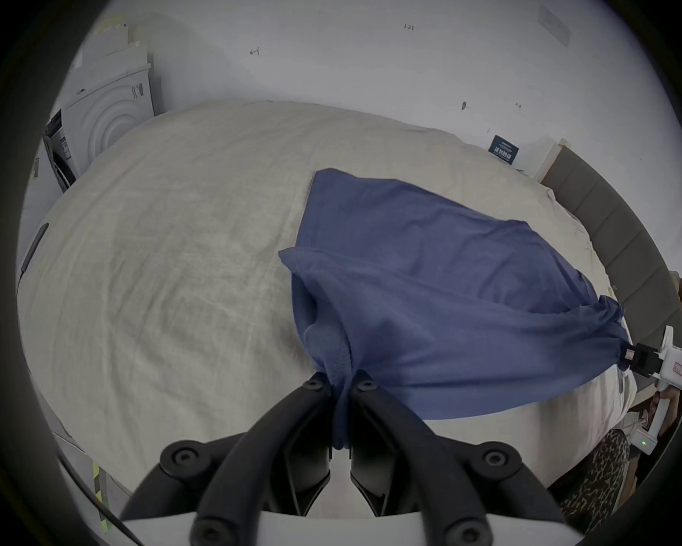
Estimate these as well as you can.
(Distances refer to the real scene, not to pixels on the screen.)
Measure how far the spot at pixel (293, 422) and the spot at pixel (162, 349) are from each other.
~0.169 m.
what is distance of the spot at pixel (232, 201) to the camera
~0.259 m.
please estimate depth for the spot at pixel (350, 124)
~0.541 m.
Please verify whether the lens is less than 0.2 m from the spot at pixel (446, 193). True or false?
False.
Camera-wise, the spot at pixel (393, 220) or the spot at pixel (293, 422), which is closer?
The spot at pixel (293, 422).
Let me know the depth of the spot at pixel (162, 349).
~0.142 m.
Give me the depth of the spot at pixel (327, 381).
~0.095 m.
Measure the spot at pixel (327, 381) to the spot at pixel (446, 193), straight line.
~0.397 m.
